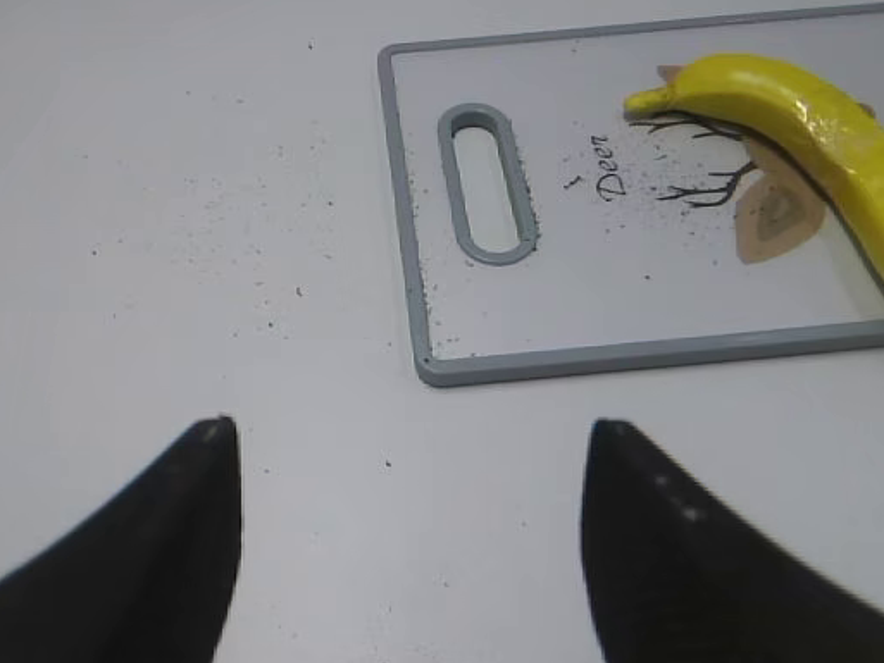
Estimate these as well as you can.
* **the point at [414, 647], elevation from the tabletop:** 0.0cm
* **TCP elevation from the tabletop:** 21.3cm
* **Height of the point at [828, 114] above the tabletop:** 3.7cm
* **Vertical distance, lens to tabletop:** 32.8cm
